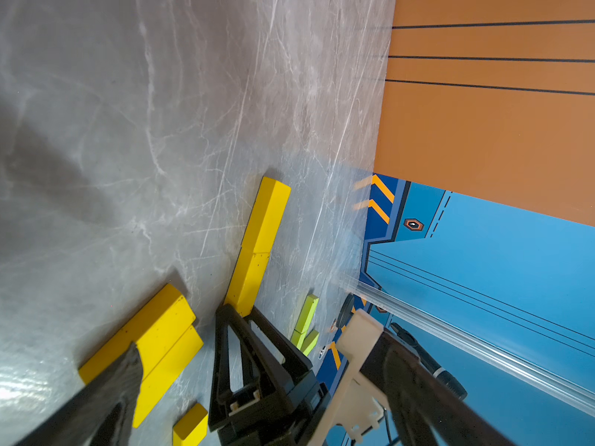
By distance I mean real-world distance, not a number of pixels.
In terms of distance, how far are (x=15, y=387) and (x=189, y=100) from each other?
14.6 cm

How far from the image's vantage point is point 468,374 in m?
0.897

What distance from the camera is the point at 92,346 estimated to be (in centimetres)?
11.8

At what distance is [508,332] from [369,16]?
88.5cm

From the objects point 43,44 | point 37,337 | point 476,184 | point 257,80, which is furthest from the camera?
point 476,184

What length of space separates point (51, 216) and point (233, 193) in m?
0.107

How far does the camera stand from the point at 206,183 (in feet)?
0.503

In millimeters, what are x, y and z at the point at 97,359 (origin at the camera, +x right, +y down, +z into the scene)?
(-105, 67, 119)

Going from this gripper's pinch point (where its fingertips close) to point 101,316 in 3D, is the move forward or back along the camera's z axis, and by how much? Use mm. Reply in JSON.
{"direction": "forward", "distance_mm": 23}

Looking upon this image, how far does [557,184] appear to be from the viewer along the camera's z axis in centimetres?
44.1

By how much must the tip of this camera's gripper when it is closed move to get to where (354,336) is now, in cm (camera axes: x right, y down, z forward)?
(5.1, 2.5, 8.7)

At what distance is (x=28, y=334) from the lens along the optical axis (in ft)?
0.301

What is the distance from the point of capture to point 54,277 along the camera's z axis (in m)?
0.094

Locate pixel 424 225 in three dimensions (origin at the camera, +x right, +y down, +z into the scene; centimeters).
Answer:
(30.3, 0.4, 65.5)

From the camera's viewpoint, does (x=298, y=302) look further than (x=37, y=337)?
Yes

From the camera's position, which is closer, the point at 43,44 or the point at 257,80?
the point at 43,44

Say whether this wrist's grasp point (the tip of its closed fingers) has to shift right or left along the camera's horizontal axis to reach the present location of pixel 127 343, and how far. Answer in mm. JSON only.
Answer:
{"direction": "left", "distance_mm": 80}

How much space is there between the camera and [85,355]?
0.116 metres

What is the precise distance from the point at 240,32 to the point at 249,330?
7.61 inches

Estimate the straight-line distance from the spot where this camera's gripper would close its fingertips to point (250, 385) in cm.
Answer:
12.5

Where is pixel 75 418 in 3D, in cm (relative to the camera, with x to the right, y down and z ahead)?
(-5.4, 4.5, 5.5)

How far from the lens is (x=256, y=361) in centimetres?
18.7

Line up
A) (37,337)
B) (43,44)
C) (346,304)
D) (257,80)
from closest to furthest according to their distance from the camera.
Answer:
(43,44) < (37,337) < (257,80) < (346,304)

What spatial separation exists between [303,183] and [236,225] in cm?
11.0

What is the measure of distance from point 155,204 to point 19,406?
10.2cm

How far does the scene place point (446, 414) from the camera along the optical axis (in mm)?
74
